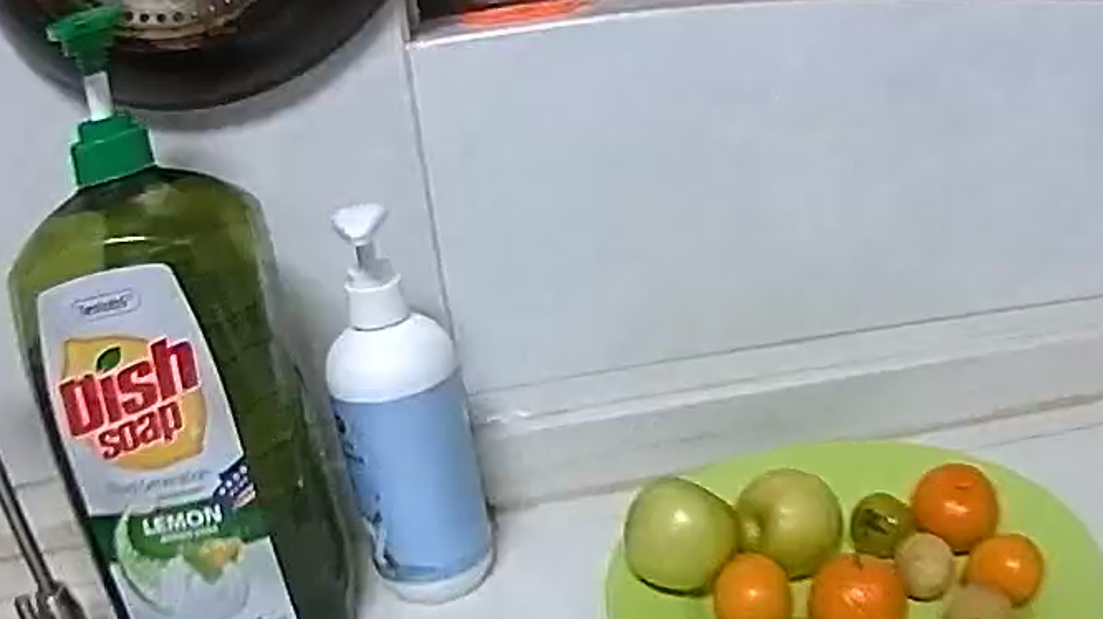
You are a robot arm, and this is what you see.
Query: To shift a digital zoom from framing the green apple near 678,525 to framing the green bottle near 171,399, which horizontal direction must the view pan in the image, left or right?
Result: Left.
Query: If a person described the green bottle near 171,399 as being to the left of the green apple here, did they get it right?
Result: Yes.
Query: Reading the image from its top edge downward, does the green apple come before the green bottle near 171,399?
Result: No.
